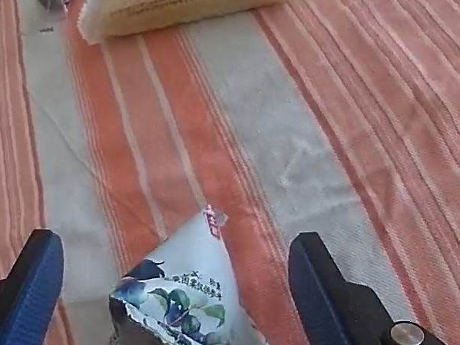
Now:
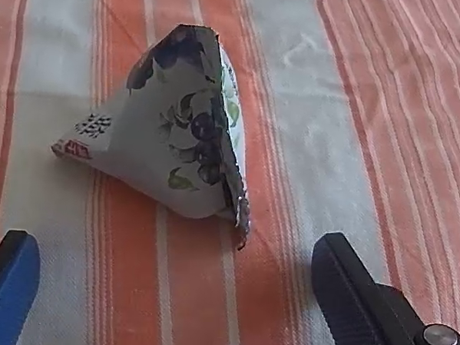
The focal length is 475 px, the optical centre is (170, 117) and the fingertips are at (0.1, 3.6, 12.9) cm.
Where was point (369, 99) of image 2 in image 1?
[384, 187]
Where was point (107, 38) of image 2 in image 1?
[119, 224]
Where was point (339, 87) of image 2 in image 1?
[348, 187]
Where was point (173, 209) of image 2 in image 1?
out of view
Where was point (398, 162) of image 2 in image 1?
[432, 249]
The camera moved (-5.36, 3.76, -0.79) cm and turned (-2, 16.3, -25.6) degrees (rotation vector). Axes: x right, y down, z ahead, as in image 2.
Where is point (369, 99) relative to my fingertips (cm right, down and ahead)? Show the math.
In image 1: (384, 187)
Lens distortion: noticeable, but triangulation still works here
Without the rotation = (384, 187) rotated by (2, -16.3, 25.6) degrees = (197, 217)
Disparity in x = 197 − 369 = -172 px
Pixels from centre = 197 − 170 = 27 px
Depth = (focal length × move right − pixels from centre × move ahead) ÷ disparity = (475 × (-5.36) − 27 × (-0.79)) ÷ (-172) = (-2546 − (-21.33)) ÷ (-172) = -2524.67 ÷ (-172) = 14.7 cm
Right of the camera ≈ 6.6 cm
Down from the camera ≈ -0.6 cm
From the fingertips = (right, down, depth) − fingertips = (6.6, -0.6, 14.7) − (0.1, 3.6, 12.9) = (6.5, -4.2, 1.8) cm
Would the fingertips close on that exact spot? no
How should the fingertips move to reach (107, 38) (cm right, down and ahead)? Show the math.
In image 1: (119, 224)
Lens distortion: small
Without the rotation = (119, 224) rotated by (2, -16.3, 25.6) degrees = (-63, 149)
Disparity in x = -63 − 107 = -170 px
Pixels from centre = -63 − 170 = -233 px
Depth = (focal length × move right − pixels from centre × move ahead) ÷ disparity = (475 × (-5.36) − (-233) × (-0.79)) ÷ (-170) = (-2546 − 184.07) ÷ (-170) = -2730.07 ÷ (-170) = 16.1 cm
Right of the camera = (x − centre x) × depth ÷ focal length = (107 − 170) × 16.1 ÷ 475 = -2.1 cm
Down from the camera = (y − centre y) × depth ÷ focal length = (38 − 117) × 16.1 ÷ 475 = -2.7 cm
From the fingertips = (right, down, depth) − fingertips = (-2.1, -2.7, 16.1) − (0.1, 3.6, 12.9) = (-2.2, -6.3, 3.2) cm
Would the fingertips close on that exact spot? no
